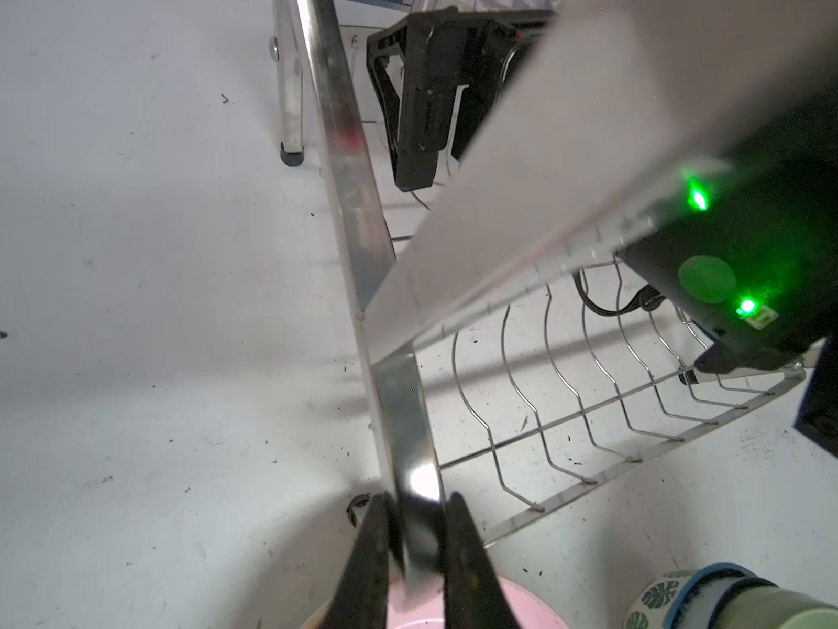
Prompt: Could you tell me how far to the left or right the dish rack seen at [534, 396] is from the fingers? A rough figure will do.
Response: Right by 91 mm.

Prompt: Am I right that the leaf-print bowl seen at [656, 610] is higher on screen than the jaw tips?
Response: No.

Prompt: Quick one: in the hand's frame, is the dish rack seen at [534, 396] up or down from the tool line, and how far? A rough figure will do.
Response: Down by 87 mm.

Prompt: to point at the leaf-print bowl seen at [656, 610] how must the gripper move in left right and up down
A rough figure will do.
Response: Right by 145 mm / down by 158 mm.

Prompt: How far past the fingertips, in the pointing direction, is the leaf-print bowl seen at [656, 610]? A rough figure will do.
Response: ~50 mm.

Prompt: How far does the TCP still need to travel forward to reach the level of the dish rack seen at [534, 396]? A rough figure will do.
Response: ~146 mm.

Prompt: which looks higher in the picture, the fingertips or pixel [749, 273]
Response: Pixel [749, 273].

